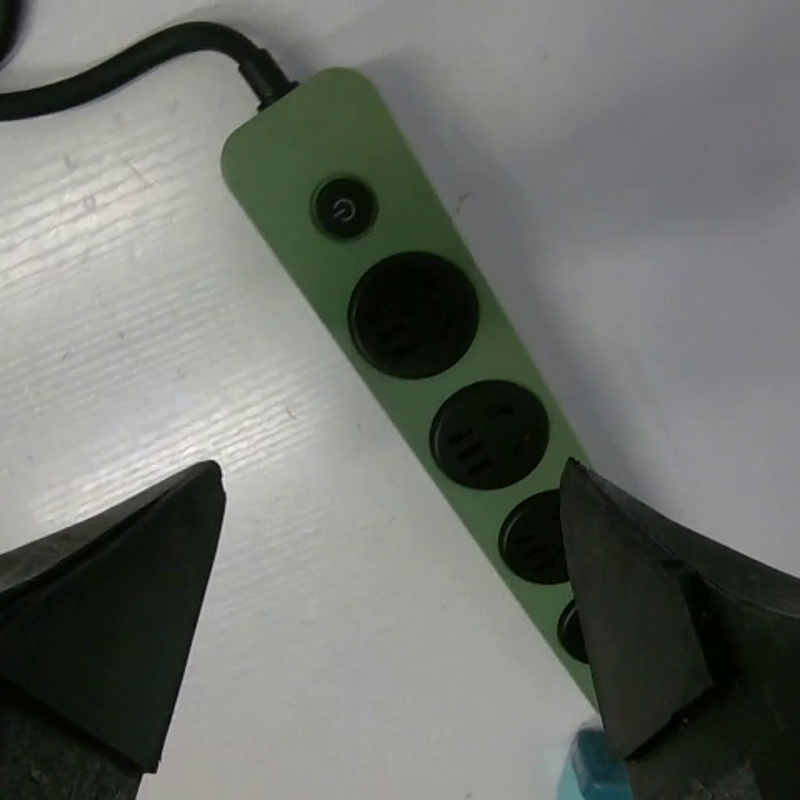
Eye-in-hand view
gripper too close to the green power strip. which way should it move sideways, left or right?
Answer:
right
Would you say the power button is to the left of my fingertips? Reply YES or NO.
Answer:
YES
